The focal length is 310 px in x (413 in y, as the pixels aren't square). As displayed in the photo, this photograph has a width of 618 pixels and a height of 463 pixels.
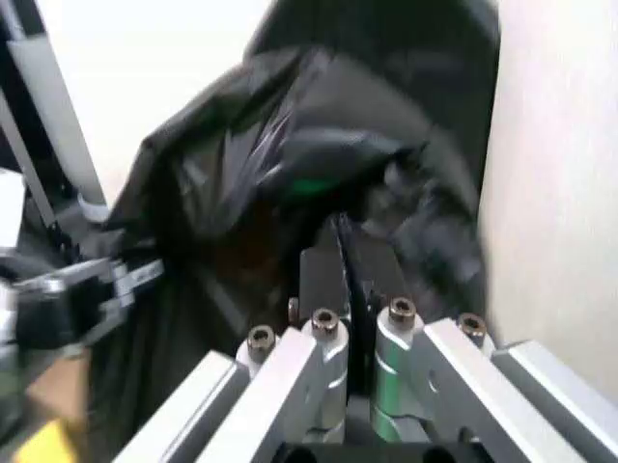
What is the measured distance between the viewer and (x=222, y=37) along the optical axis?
1.483ft

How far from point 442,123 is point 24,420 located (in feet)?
2.694

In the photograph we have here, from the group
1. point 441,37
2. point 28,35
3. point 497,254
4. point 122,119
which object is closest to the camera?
point 441,37

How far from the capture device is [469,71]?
31.8cm

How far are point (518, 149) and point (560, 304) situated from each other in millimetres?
180

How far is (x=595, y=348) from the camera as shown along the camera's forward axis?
16.61 inches

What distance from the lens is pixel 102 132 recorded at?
62.6 centimetres

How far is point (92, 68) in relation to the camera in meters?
0.571

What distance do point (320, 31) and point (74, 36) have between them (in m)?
0.479

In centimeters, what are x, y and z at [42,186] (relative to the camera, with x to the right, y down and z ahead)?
(-87.2, -11.8, 103.4)

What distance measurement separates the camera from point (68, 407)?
22.27 inches

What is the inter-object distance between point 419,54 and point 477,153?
0.104 metres

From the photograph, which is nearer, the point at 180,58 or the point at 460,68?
the point at 460,68

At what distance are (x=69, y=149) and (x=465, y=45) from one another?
1.071 m

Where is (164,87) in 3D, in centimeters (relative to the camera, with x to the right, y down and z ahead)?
(-23.5, -18.5, 52.6)

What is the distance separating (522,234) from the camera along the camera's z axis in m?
0.401

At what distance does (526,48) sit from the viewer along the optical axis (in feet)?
1.078

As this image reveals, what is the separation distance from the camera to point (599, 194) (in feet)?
1.158

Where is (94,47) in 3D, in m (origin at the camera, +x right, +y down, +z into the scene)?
(-0.372, -0.247, 0.550)

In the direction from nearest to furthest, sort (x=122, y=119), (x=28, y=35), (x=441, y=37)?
(x=441, y=37)
(x=122, y=119)
(x=28, y=35)

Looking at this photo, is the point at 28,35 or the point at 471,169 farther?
the point at 28,35

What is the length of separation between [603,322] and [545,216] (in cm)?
14.2
